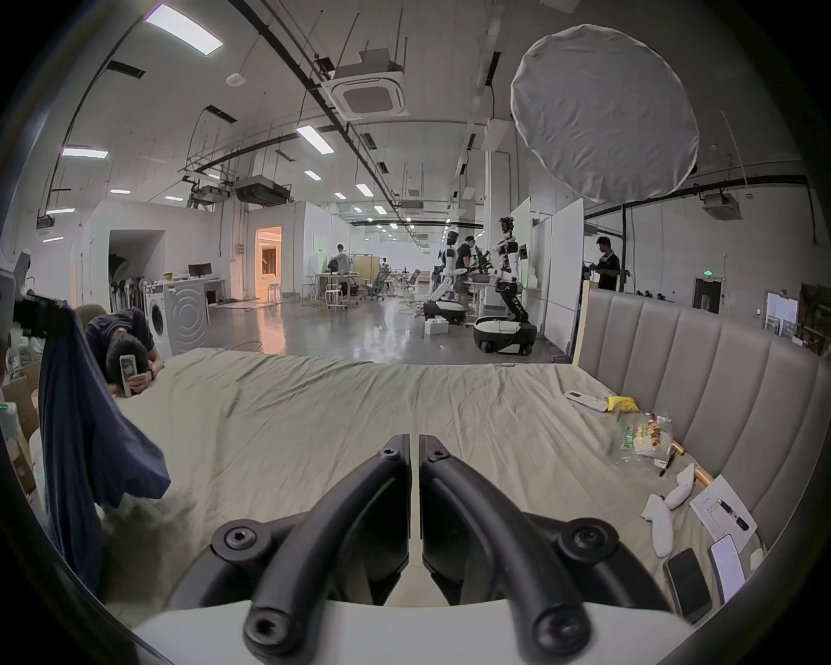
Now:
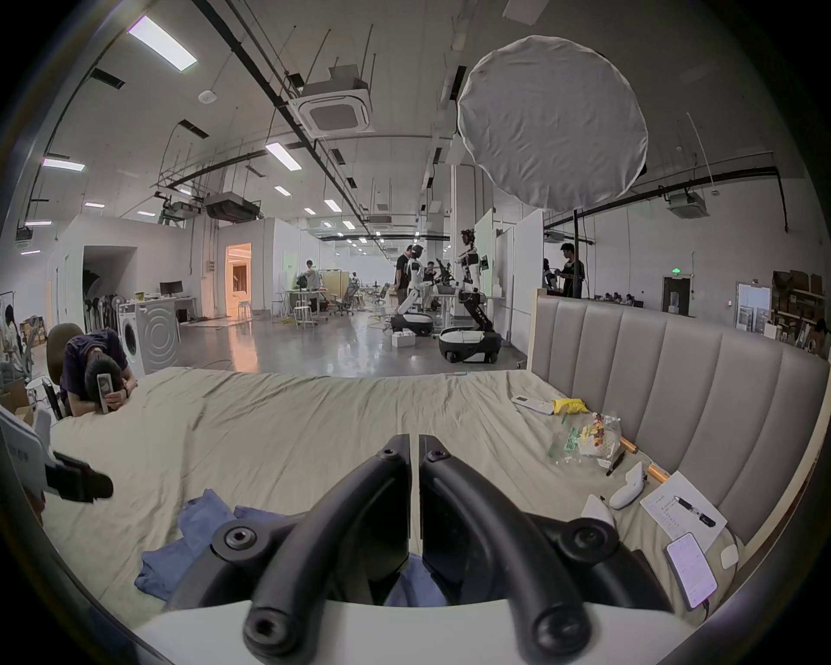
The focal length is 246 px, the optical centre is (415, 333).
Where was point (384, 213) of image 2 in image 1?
[416, 199]
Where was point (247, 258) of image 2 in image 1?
[277, 242]
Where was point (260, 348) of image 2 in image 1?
[289, 330]
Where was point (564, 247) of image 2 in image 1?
[600, 240]
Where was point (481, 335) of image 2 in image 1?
[517, 326]
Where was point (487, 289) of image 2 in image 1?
[524, 279]
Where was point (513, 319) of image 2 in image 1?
[547, 312]
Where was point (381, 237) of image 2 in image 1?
[411, 223]
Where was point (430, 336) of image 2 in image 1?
[463, 324]
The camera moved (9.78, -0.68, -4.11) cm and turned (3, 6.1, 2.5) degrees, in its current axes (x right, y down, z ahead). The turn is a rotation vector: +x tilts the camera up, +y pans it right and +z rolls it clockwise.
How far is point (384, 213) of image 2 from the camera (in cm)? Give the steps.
Match in image 1: (416, 199)
Lens distortion: too large to triangulate
Depth by eye ≈ 725.5 cm
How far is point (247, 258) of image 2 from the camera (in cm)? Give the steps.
Match in image 1: (277, 242)
Lens distortion: too large to triangulate
Depth by eye ≈ 614.5 cm
